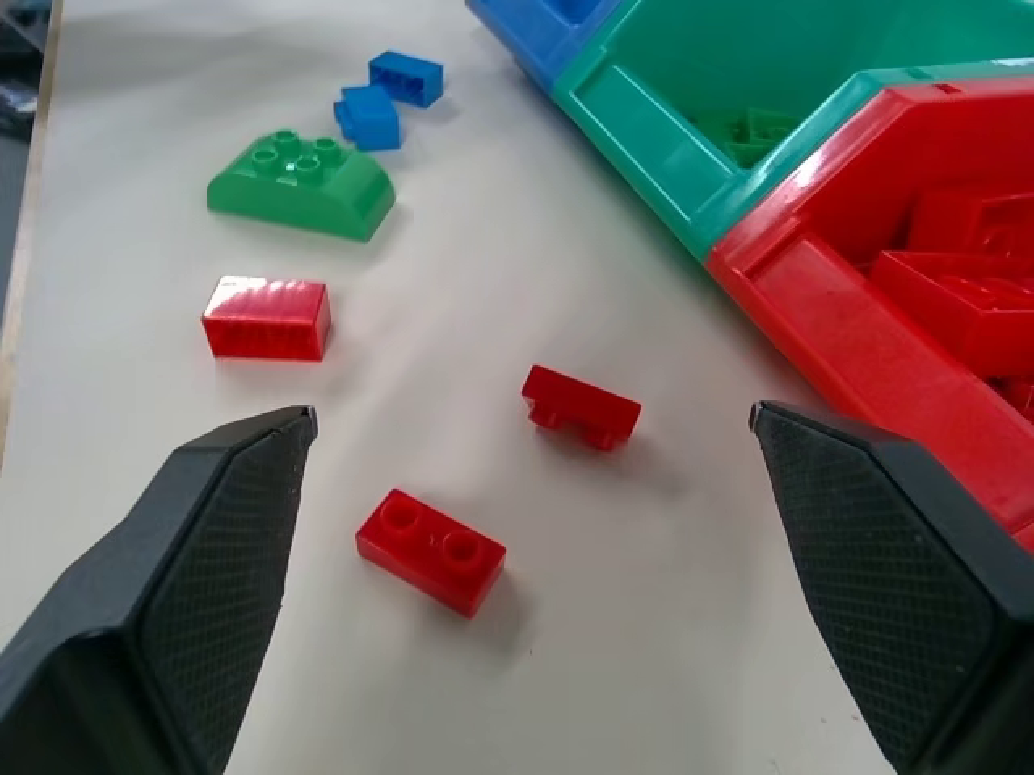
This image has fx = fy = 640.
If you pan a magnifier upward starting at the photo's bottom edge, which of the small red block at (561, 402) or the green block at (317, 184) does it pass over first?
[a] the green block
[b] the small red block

[b] the small red block

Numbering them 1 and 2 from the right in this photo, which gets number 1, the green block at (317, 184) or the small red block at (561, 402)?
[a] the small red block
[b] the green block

[a] the small red block

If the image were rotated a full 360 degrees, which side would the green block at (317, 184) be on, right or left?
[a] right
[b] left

[b] left

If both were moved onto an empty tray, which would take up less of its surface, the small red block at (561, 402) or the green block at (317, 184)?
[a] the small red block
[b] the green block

[a] the small red block

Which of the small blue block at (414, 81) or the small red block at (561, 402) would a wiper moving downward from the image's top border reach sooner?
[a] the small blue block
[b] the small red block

[a] the small blue block

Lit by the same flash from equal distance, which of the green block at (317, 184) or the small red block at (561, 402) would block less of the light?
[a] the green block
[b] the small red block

[b] the small red block

